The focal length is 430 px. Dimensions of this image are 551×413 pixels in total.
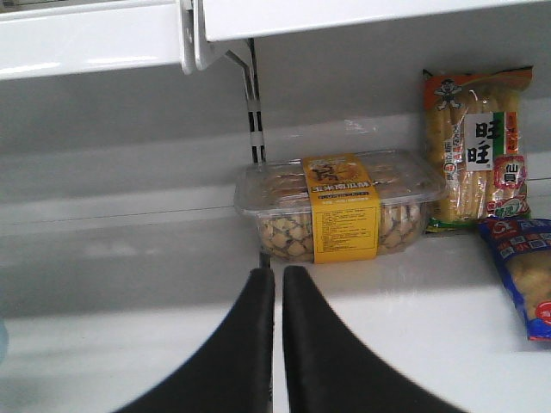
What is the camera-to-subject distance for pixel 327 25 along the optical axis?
0.191 m

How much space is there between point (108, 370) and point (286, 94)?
0.380m

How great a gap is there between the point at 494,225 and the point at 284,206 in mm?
247

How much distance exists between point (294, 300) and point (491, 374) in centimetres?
32.0

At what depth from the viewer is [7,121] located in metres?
0.593

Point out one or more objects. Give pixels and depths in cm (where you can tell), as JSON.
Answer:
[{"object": "shelf board", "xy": [113, 345], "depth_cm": 42.0}, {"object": "clear tub", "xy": [340, 211]}]

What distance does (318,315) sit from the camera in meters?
0.090

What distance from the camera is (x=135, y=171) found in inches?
24.20

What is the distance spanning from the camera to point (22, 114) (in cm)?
58.8

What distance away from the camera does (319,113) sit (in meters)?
0.576

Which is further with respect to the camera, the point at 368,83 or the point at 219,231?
the point at 219,231

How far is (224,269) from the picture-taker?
1.715ft

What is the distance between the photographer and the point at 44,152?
1.997 feet

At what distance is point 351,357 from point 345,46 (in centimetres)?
51.6

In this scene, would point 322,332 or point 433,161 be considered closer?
point 322,332

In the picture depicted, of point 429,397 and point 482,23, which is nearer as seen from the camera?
point 429,397

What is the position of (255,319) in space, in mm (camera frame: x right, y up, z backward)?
(-4, -26, -87)

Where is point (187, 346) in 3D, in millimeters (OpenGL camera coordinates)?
(-85, -148, -411)
